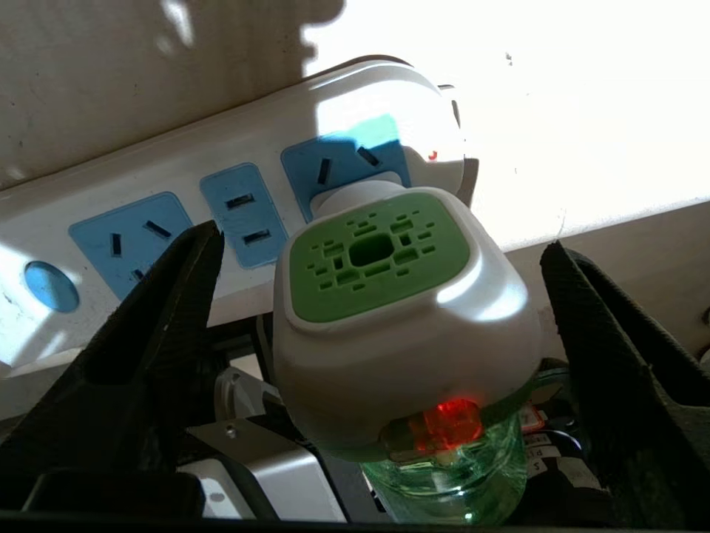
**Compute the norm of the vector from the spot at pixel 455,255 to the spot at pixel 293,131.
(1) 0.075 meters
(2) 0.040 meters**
1

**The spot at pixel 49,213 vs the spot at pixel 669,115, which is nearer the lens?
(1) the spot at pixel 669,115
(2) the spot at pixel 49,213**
2

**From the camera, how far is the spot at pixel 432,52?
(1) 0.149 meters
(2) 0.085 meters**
1

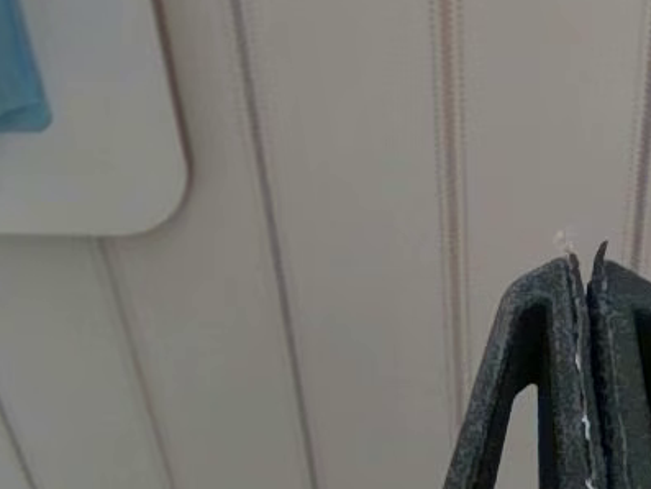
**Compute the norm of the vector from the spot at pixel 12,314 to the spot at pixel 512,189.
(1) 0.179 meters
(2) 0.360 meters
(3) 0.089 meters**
2

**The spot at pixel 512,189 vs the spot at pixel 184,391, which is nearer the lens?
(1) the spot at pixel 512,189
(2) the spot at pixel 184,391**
1

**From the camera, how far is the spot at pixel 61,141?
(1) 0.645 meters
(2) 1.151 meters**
1

